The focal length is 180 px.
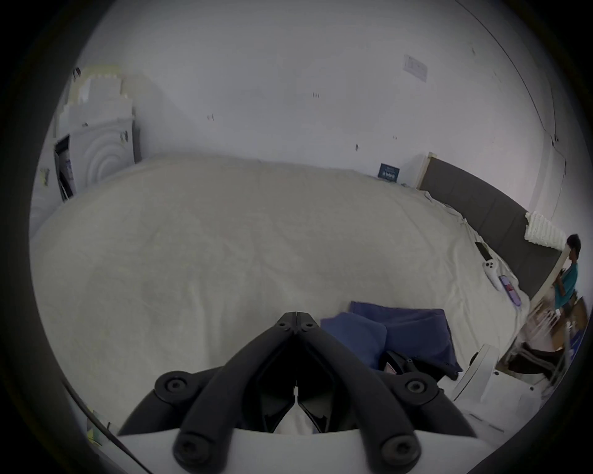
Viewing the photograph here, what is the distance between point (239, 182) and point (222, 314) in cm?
47.6

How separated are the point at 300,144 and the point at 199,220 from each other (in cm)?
89.5

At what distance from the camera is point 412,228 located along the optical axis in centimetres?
51.4

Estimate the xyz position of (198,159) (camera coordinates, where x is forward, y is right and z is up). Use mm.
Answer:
(806, -547, 432)

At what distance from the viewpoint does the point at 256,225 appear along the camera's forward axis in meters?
0.371

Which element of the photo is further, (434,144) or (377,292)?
(434,144)

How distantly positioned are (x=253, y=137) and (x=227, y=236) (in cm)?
90.6

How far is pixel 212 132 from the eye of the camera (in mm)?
911

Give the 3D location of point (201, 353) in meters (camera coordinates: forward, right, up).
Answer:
(0.151, -0.108, -0.132)

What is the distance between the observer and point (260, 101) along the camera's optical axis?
83.4 cm

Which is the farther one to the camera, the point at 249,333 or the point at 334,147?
the point at 334,147

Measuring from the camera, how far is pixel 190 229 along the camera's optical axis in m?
0.320

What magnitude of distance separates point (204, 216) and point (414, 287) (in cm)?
48.0

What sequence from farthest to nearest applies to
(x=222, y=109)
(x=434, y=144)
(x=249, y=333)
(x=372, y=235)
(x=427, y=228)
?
(x=434, y=144) → (x=222, y=109) → (x=427, y=228) → (x=372, y=235) → (x=249, y=333)

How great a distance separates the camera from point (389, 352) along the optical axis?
0.163 m

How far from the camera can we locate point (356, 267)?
321mm

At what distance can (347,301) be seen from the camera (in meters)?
0.254

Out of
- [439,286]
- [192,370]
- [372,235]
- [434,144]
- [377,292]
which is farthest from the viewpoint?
[434,144]

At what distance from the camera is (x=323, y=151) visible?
104.4 cm

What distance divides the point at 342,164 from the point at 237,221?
0.969 meters

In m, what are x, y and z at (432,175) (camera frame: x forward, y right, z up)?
(0.953, 0.964, 0.441)

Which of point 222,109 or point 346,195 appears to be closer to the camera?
point 346,195

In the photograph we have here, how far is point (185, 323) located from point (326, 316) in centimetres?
19.1
